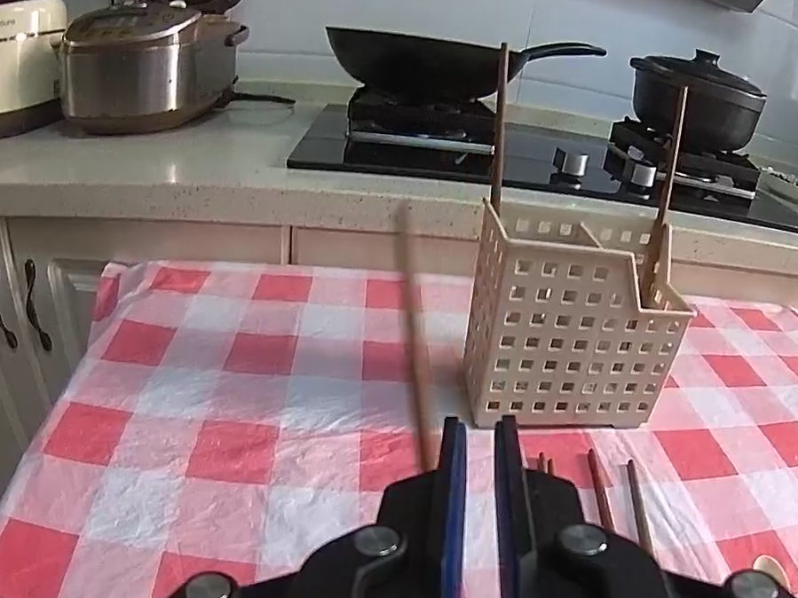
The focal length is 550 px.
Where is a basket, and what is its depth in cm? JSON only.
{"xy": [564, 343], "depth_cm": 36.0}
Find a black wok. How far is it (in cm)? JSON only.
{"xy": [396, 63], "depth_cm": 67.3}
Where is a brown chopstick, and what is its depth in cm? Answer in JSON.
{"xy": [421, 388], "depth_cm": 41.5}
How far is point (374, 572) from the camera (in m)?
0.070
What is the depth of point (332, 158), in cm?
59.7
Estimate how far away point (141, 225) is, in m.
0.504
